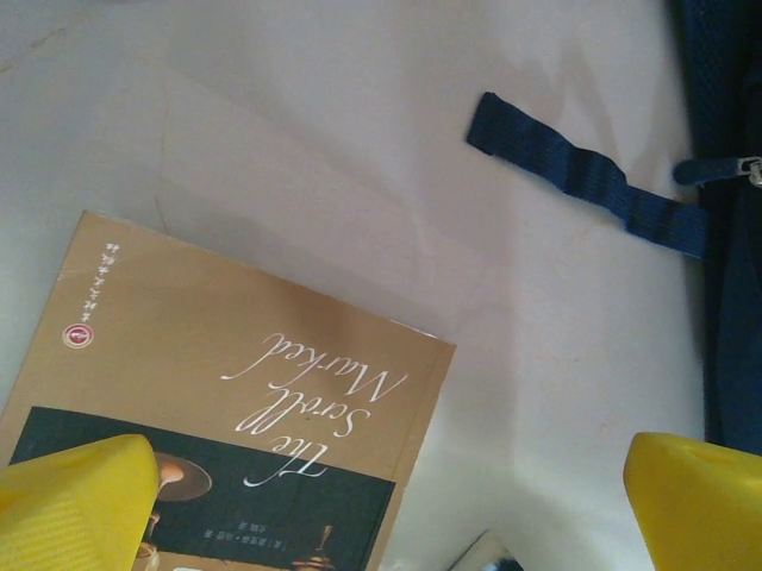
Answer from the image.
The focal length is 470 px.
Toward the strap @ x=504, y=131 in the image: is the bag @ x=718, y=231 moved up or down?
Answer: up
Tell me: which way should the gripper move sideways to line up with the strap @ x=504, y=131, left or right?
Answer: right
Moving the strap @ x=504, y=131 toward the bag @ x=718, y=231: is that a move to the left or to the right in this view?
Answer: right
